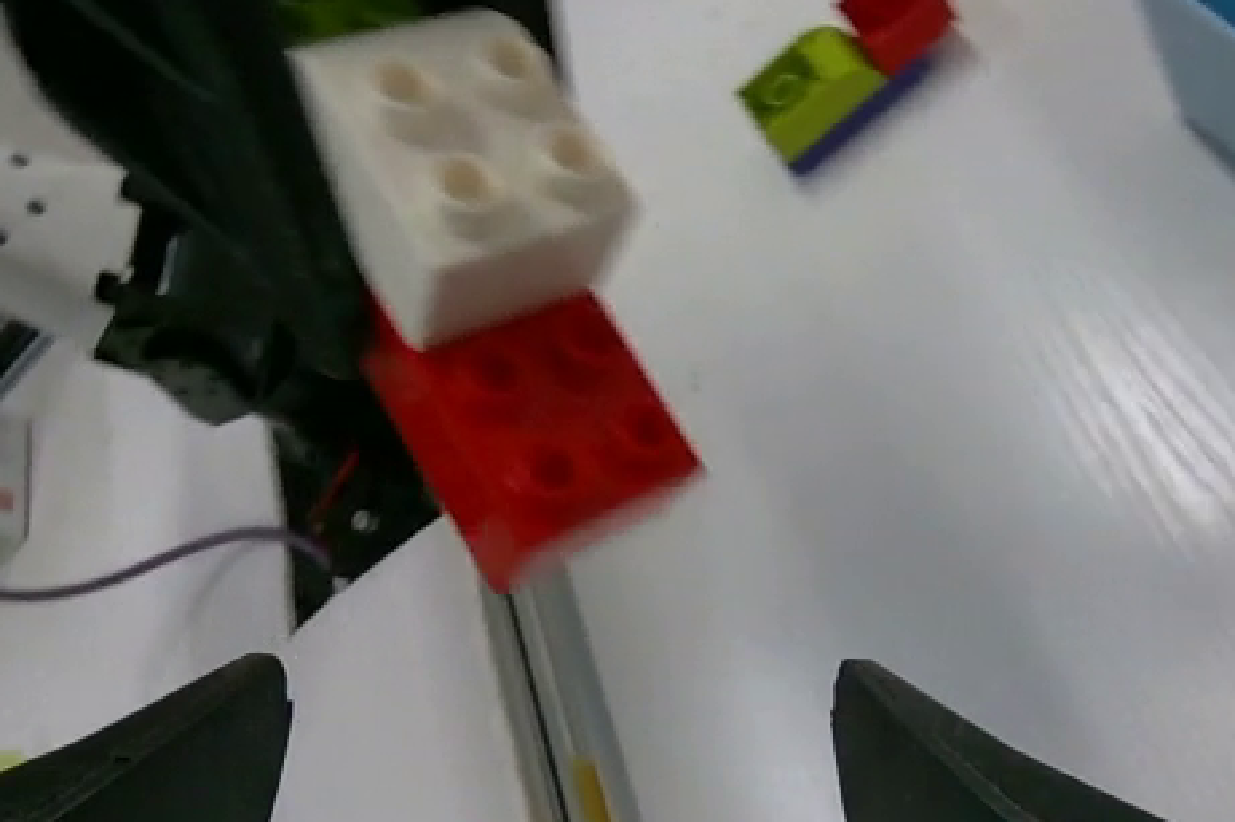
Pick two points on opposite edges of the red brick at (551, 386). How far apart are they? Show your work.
True size ≈ 3.5 cm
Endpoints: (419, 467), (625, 342)
Size in pixels = √((625 - 419)² + (467 - 342)²) = 241 px
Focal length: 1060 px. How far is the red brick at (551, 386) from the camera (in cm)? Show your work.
Distance from the camera = focal length × true size / size in pixels = 1060 × 3.5 / 241 = 15.4 cm
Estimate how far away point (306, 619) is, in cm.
54.6
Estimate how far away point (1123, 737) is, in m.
0.293
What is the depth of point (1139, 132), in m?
0.342
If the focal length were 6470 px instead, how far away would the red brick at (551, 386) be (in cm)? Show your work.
Distance from the camera = focal length × true size / size in pixels = 6470 × 3.5 / 241 = 94.0 cm
